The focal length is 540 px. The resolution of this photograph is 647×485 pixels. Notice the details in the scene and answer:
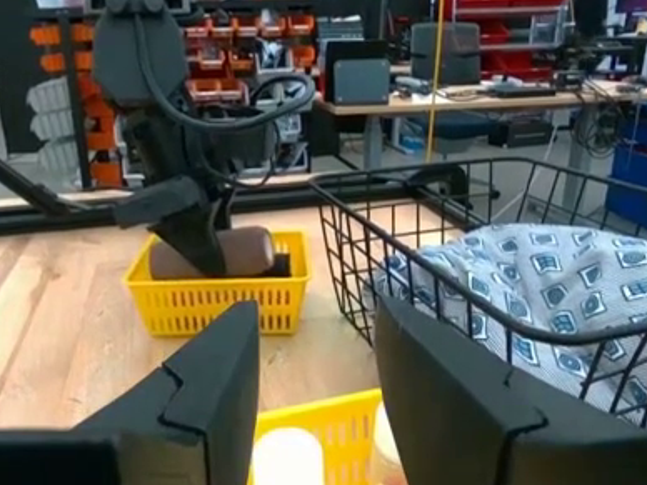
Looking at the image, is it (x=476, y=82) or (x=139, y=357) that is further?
(x=476, y=82)

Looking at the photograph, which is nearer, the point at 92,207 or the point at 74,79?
the point at 92,207

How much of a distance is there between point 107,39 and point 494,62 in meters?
3.383

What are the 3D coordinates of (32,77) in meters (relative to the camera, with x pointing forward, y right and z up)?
(3.436, -1.977, 1.122)

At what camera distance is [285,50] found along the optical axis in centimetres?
216.8

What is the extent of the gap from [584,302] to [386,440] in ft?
0.561

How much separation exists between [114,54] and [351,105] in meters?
1.888

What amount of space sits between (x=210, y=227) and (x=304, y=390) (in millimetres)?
146

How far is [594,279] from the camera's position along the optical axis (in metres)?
0.357

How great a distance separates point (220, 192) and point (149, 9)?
155 millimetres

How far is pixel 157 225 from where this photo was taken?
1.366ft

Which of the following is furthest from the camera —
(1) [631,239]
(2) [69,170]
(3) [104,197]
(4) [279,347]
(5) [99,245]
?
(2) [69,170]

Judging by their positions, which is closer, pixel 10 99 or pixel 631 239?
pixel 631 239

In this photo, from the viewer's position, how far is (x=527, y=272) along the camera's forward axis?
0.397m

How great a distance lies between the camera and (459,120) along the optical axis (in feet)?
9.529

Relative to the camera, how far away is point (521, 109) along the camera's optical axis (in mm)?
2422

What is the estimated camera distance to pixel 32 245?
649mm

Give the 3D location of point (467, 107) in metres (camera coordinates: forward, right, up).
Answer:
(2.291, 0.587, 0.559)

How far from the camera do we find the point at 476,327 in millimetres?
289

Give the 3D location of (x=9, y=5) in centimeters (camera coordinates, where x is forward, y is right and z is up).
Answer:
(330.0, -207.4, 156.6)

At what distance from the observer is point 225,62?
215.1cm

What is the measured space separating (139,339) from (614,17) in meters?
4.683

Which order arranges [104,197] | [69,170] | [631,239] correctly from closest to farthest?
[631,239]
[104,197]
[69,170]
